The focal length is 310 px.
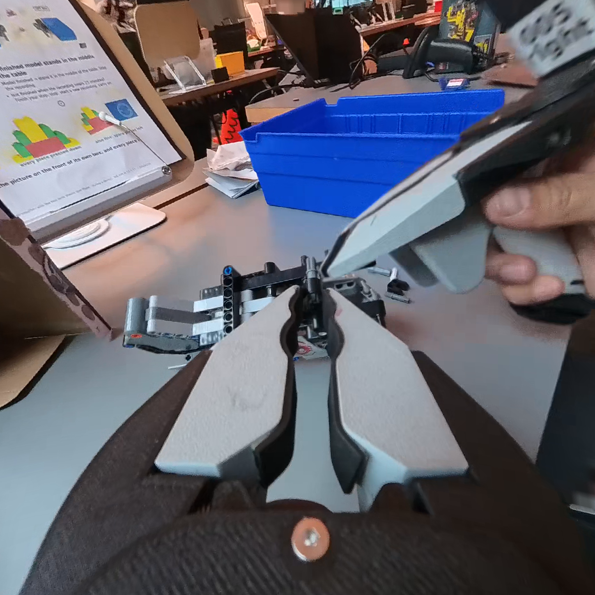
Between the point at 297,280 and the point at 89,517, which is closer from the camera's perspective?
the point at 89,517

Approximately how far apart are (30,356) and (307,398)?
0.26 meters

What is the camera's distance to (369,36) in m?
2.97

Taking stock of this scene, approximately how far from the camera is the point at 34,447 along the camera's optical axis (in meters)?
0.23

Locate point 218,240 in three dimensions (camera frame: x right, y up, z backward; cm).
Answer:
(-10.2, 7.4, -43.4)

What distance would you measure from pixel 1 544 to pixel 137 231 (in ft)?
1.31

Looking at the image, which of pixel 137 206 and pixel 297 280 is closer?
pixel 297 280

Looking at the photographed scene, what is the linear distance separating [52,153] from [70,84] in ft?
0.31

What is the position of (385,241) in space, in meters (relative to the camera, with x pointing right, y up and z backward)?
(0.040, 0.024, -0.141)

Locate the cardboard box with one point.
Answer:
(0,310)

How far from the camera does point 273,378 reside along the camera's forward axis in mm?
84

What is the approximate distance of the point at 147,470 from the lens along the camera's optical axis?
0.207ft

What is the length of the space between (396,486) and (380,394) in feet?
0.08

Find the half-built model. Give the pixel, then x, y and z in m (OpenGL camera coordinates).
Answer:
[231, 310], at (-0.039, -0.009, -0.192)

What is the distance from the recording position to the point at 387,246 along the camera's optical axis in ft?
0.46

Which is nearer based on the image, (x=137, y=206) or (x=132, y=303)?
(x=132, y=303)

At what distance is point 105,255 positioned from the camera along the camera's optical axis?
1.486 ft

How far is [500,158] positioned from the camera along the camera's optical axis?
0.12 meters

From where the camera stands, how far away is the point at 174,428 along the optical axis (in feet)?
0.23

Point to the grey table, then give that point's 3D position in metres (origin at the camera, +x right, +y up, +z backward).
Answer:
(466, 351), at (0.128, -0.041, -0.225)
